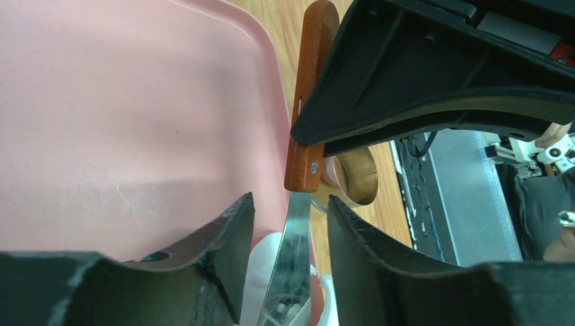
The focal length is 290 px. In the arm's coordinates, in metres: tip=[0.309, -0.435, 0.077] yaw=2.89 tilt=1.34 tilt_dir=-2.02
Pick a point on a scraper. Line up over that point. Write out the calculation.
Scraper: at (288, 288)
Spot straight below the gripper: (228, 218)
Gap right in the image ≈ 0.016 m
Gap up in the image ≈ -0.042 m
Image right, in the arm's axes = (cos(yaw), sin(yaw)) = (cos(2.89), sin(2.89)) = (-0.969, 0.249)
Image up, in the arm's axes = (-sin(yaw), cos(yaw)) = (-0.249, -0.969)
Move = gap right · image right + gap up · image up = 0.016 · (-0.969, 0.249) + (-0.042) · (-0.249, -0.969) = (-0.005, 0.045) m
New position = tip + move = (0.309, -0.435) + (-0.005, 0.045) = (0.304, -0.390) m
Distance to move = √((-0.005)² + 0.045²) = 0.045 m
Lined up already (within 0.02 m)? 0.045 ≥ 0.02, so no
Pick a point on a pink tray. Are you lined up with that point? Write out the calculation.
Pink tray: at (144, 120)
Spot straight below the gripper: (228, 218)
Gap right in the image ≈ -0.063 m
Gap up in the image ≈ 0.049 m
Image right, in the arm's axes = (cos(yaw), sin(yaw)) = (cos(2.89), sin(2.89)) = (-0.969, 0.249)
Image up, in the arm's axes = (-sin(yaw), cos(yaw)) = (-0.249, -0.969)
Move = gap right · image right + gap up · image up = -0.063 · (-0.969, 0.249) + 0.049 · (-0.249, -0.969) = (0.049, -0.063) m
New position = tip + move = (0.309, -0.435) + (0.049, -0.063) = (0.358, -0.498) m
Distance to move = √(0.049² + (-0.063)²) = 0.080 m
Lined up (within 0.02 m)? 0.080 ≥ 0.02, so no
